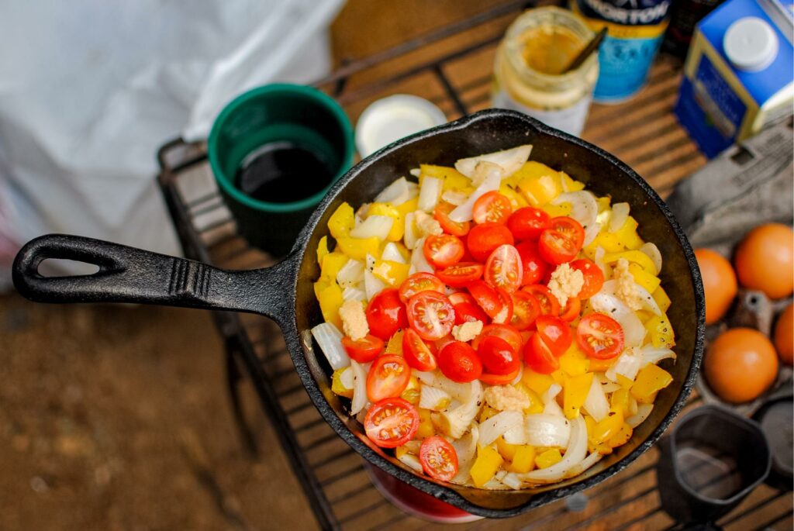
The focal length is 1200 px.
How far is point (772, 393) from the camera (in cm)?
80.1
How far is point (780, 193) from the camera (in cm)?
82.5
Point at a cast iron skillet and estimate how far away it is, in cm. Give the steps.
Location: (304, 309)
Edges: (13, 271), (699, 295)
Span in the image = sqrt((699 - 13)**2 + (295 - 271)**2) = 686 px
Physical span ~ 38.6 cm
Distance from the camera = focal length * physical span / span in the image = 1200 * 38.6 / 686 = 67.5 cm
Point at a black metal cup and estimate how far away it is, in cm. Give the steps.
Location: (710, 463)
Edges: (667, 513), (750, 420)
Span in the image = sqrt((750 - 667)**2 + (513 - 420)**2) = 125 px
Physical span ~ 8.1 cm
Distance from the camera = focal length * physical span / span in the image = 1200 * 8.1 / 125 = 77.8 cm
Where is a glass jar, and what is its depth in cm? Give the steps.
Location: (544, 67)
Edges: (535, 8), (556, 128)
Span in the image = sqrt((556 - 535)**2 + (128 - 8)**2) = 122 px
Physical span ~ 8.4 cm
Distance from the camera = focal length * physical span / span in the image = 1200 * 8.4 / 122 = 82.6 cm
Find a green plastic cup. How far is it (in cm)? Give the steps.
Location: (270, 128)
Edges: (250, 242), (299, 85)
Span in the image = sqrt((299 - 250)**2 + (242 - 85)**2) = 164 px
Physical span ~ 11.5 cm
Distance from the camera = focal length * physical span / span in the image = 1200 * 11.5 / 164 = 84.1 cm
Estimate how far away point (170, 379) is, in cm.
113.8
